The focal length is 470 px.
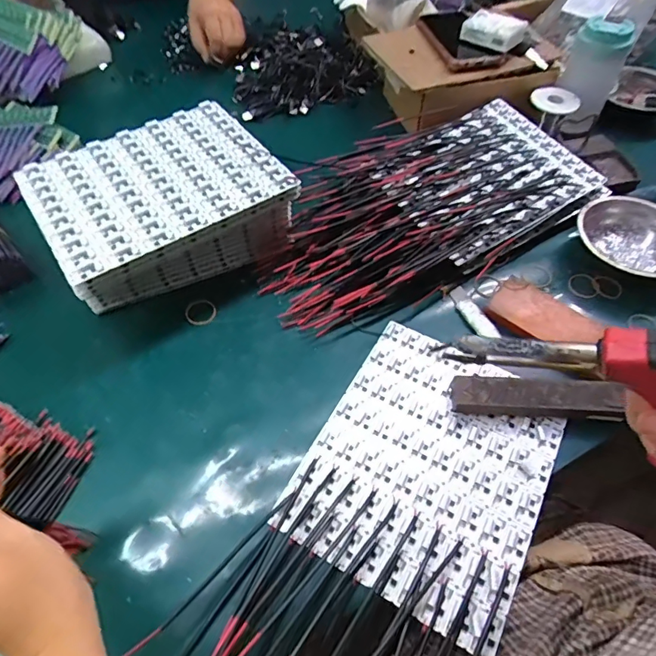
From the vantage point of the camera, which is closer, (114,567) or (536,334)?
(114,567)

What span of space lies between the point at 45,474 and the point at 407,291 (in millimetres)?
407

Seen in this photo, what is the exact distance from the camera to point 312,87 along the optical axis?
771 mm

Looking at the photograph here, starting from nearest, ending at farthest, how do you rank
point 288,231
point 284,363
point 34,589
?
1. point 34,589
2. point 284,363
3. point 288,231

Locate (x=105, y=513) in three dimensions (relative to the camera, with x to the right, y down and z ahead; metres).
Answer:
(-0.191, 0.159, 0.402)

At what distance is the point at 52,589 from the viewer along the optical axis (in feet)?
0.89

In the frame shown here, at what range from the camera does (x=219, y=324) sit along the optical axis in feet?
1.69

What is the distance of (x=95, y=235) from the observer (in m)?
0.45

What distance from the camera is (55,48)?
72.2 centimetres

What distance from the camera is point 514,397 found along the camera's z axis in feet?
1.44

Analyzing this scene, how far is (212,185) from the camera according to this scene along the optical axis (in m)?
0.49

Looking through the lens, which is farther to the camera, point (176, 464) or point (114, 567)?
point (176, 464)

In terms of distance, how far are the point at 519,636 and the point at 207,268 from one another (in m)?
0.47

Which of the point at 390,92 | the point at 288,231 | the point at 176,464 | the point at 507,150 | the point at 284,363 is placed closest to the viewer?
the point at 176,464

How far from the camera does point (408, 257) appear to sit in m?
0.55

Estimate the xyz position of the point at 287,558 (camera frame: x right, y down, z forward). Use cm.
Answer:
(-3.3, 18.8, 38.2)

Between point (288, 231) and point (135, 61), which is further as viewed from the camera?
point (135, 61)

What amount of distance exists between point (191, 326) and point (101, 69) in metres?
0.60

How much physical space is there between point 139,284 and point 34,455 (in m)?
0.20

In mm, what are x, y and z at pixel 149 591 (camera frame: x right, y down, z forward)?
(-139, 207, 367)

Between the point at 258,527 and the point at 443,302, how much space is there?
30.8 cm

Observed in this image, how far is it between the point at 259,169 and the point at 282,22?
1.566 feet

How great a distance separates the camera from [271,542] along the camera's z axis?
38.7 centimetres
